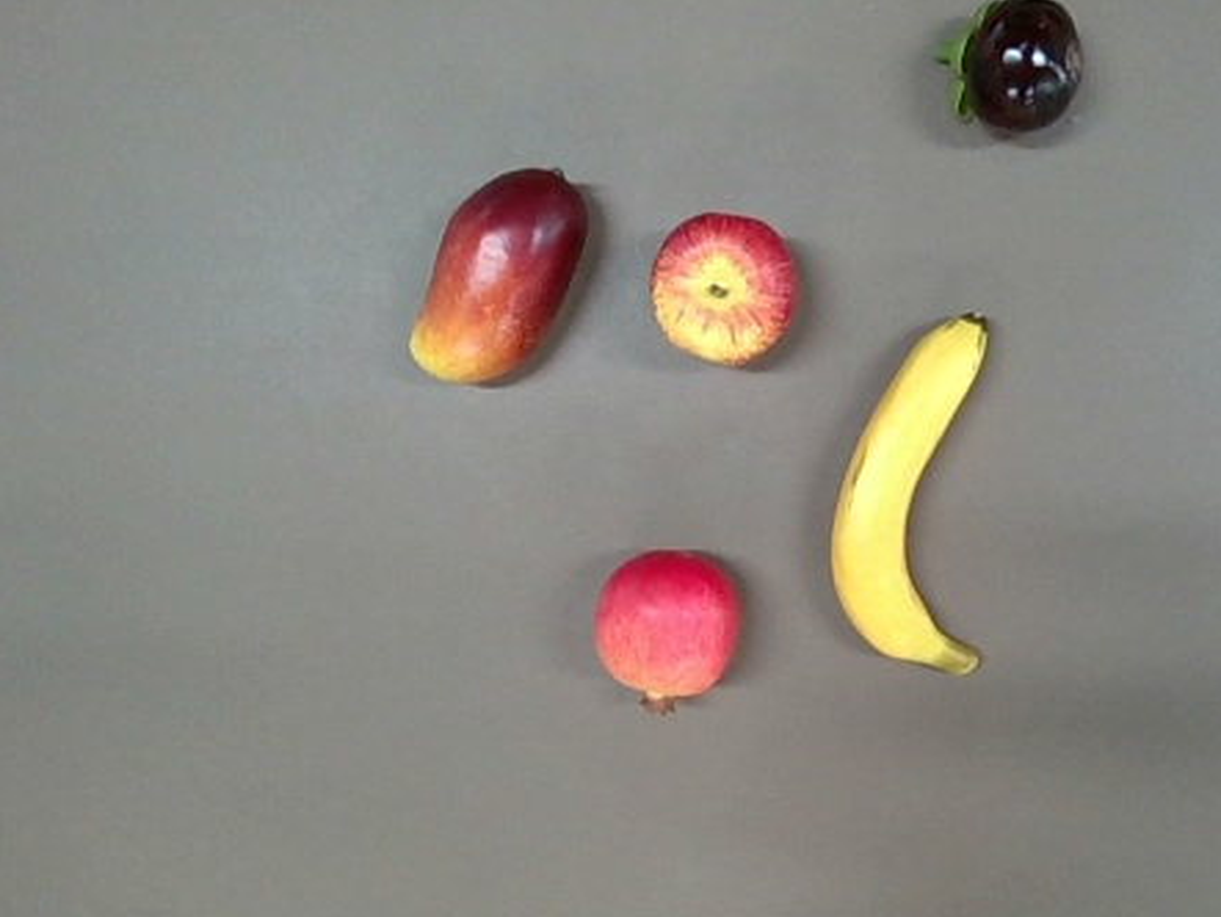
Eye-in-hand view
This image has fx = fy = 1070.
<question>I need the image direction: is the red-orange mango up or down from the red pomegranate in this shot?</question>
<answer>Up</answer>
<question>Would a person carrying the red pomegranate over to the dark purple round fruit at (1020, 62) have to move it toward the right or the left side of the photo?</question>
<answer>Right</answer>
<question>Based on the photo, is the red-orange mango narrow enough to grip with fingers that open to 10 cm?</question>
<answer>Yes</answer>
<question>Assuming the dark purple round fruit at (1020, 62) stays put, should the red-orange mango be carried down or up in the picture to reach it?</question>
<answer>Up</answer>
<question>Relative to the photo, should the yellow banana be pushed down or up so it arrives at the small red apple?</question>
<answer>Up</answer>
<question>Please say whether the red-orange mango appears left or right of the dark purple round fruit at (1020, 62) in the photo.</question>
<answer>Left</answer>
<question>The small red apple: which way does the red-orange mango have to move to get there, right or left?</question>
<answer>Right</answer>
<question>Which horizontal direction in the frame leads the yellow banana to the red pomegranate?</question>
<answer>Left</answer>
